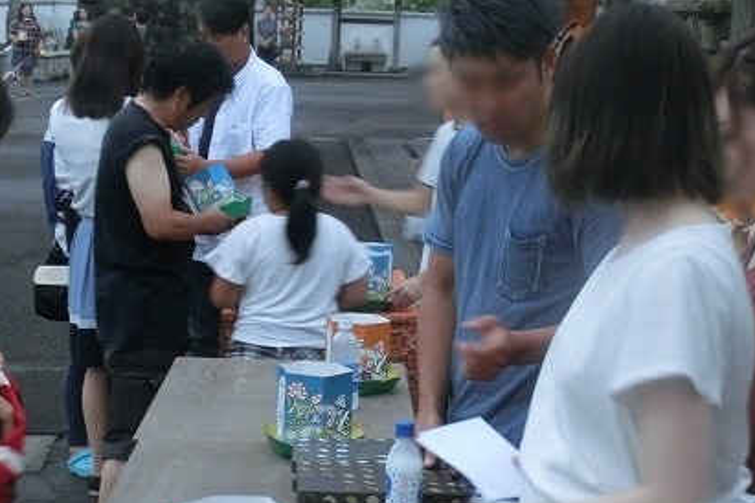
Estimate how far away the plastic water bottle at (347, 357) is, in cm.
411.3
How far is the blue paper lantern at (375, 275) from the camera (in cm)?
525.0
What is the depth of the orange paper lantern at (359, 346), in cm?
414.1
